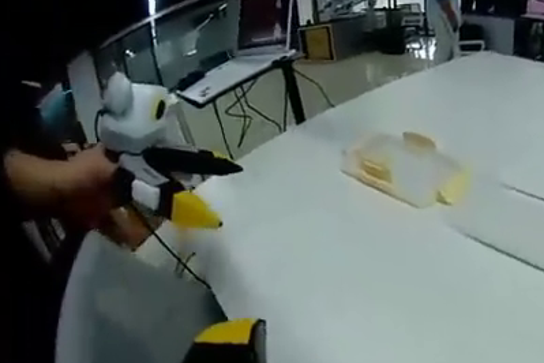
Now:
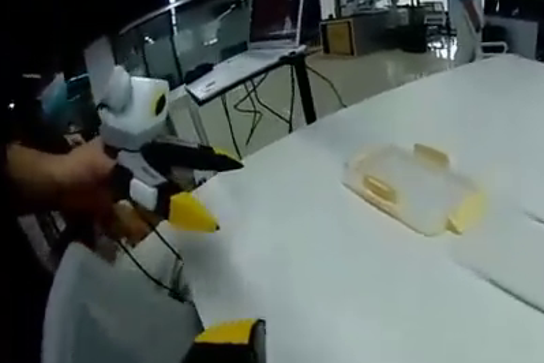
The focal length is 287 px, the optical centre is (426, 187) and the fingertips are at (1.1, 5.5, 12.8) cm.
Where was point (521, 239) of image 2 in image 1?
[506, 207]
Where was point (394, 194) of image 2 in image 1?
[389, 174]
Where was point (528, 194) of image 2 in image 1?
[509, 171]
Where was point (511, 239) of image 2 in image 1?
[497, 208]
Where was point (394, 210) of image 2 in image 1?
[389, 188]
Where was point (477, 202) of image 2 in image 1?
[463, 179]
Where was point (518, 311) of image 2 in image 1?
[512, 270]
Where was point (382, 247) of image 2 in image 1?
[381, 220]
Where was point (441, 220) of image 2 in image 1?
[431, 194]
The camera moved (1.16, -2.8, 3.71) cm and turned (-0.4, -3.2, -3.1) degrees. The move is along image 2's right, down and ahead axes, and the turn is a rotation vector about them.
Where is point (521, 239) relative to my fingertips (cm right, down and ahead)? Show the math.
Same point in image 1: (506, 207)
Lens distortion: small
Without the rotation = (506, 207) rotated by (0.4, 3.2, 3.1) degrees = (522, 210)
Shift in y = 210 - 239 = -29 px
Pixels from centre = 210 - 187 = 23 px
Depth = (focal length · move down - pixels from centre · move ahead) / shift = (287 · (-2.8) - 23 · 3.71) / (-29) = (-803.6 - 85.33) / (-29) = -888.93 / (-29) = 30.7 cm
Right of the camera ≈ 10.7 cm
Down from the camera ≈ 5.9 cm
Offset = (right, down, depth) - fingertips = (10.7, 5.9, 30.7) - (1.1, 5.5, 12.8) = (9.6, 0.4, 17.9) cm
Would the fingertips close on that exact spot? no
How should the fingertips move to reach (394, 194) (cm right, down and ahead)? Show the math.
Same point in image 1: (389, 174)
Lens distortion: small
Without the rotation = (389, 174) rotated by (0.4, 3.2, 3.1) degrees = (406, 171)
Shift in y = 171 - 194 = -23 px
Pixels from centre = 171 - 187 = -16 px
Depth = (focal length · move down - pixels from centre · move ahead) / shift = (287 · (-2.8) - (-16) · 3.71) / (-23) = (-803.6 - (-59.36)) / (-23) = -744.24 / (-23) = 32.4 cm
Right of the camera = (x - centre x) · depth / focal length = (394 - 426) · 32.4 / 287 = -3.6 cm
Down from the camera = (y - centre y) · depth / focal length = (194 - 187) · 32.4 / 287 = 0.8 cm
Offset = (right, down, depth) - fingertips = (-3.6, 0.8, 32.4) - (1.1, 5.5, 12.8) = (-4.7, -4.7, 19.6) cm
Would the fingertips close on that exact spot? no
